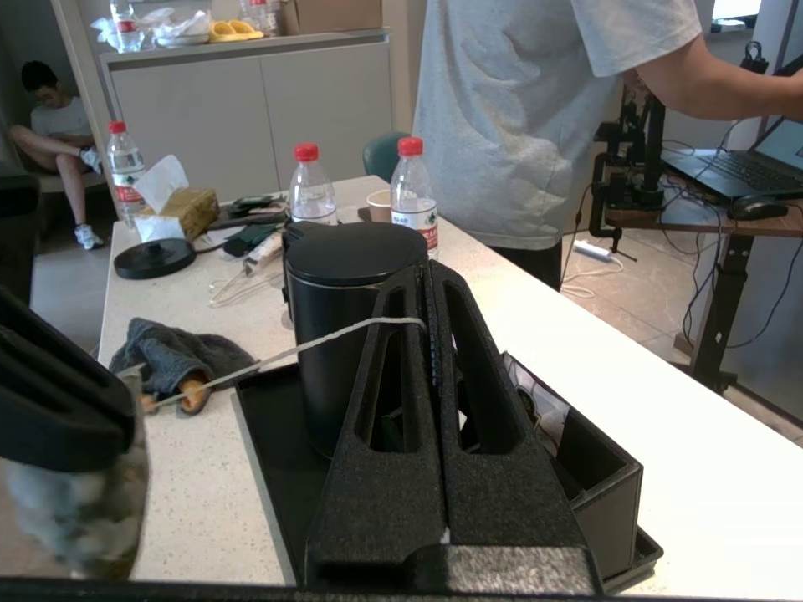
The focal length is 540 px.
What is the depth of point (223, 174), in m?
2.077
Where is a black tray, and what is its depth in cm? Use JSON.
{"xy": [293, 462], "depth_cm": 49.9}
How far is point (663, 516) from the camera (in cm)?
41.4
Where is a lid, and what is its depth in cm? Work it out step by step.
Location: (352, 253)
Edge pixels: (286, 260), (426, 249)
Size in pixels = sqrt((426 - 286)^2 + (260 - 249)^2) = 140 px
Actual size ≈ 11.4 cm
Distance from the camera = focal length * actual size / size in pixels = 540 * 11.4 / 140 = 44.0 cm
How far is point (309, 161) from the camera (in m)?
0.736
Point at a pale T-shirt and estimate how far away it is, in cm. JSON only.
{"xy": [523, 57], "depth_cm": 80.3}
